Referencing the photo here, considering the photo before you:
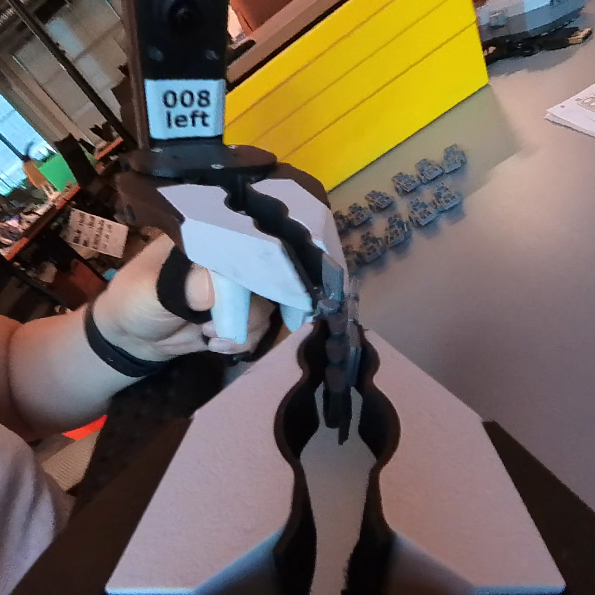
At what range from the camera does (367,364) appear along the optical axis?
0.12 metres

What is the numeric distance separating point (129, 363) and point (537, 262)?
0.860 ft

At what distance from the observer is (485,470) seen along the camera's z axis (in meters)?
0.08

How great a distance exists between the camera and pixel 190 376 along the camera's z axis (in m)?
0.30

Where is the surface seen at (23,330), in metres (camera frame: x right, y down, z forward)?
(-0.221, 0.034, 0.402)

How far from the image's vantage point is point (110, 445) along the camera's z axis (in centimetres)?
29.1

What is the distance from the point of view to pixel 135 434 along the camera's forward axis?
283 millimetres

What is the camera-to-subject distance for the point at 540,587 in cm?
5.5

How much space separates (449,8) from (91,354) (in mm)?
388

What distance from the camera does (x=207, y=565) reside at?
63 millimetres

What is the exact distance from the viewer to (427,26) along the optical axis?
411mm

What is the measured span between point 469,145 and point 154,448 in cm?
35.3

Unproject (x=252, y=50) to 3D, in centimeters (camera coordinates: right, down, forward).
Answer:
(-12.4, -71.2, 155.2)
